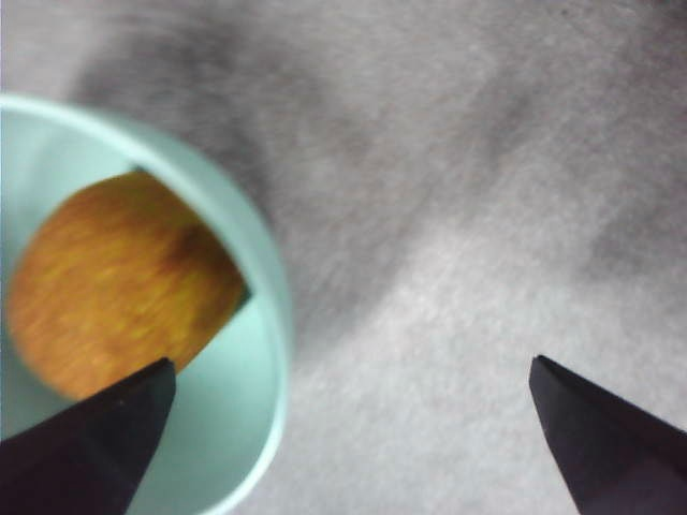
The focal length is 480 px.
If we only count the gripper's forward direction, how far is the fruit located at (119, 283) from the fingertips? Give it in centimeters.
0.7 cm
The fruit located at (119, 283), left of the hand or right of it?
Left
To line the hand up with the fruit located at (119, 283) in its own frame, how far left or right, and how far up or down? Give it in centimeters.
5.9 cm left, 2.2 cm up
